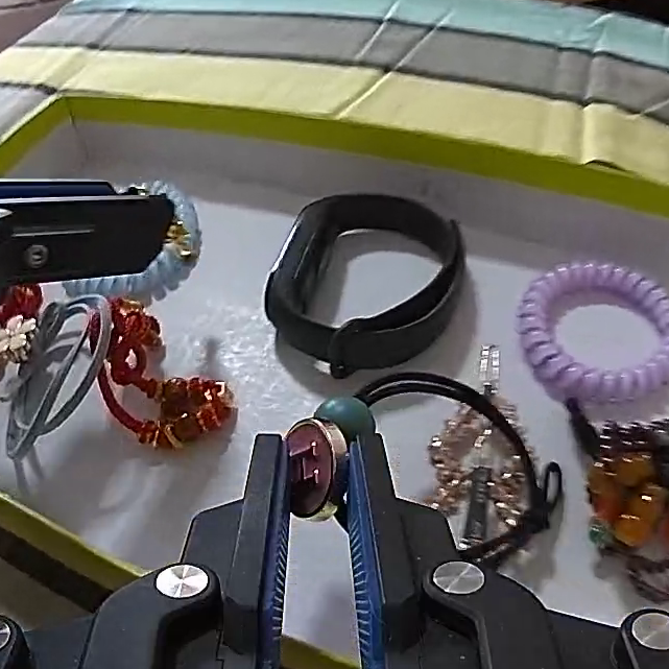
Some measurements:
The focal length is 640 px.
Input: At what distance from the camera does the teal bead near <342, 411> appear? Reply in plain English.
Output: The depth of the teal bead near <342, 411> is 0.131 metres.
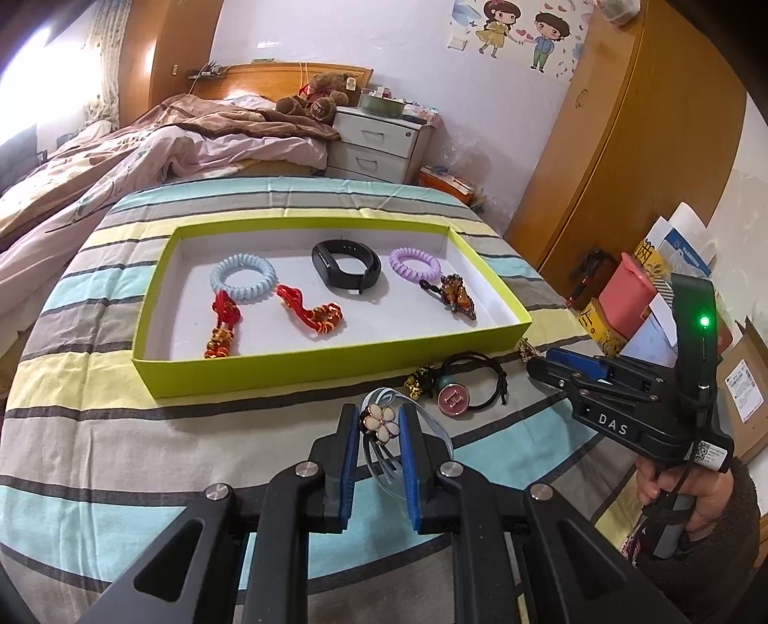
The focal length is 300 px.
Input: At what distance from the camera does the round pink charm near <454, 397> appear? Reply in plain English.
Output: The depth of the round pink charm near <454, 397> is 0.180 metres.
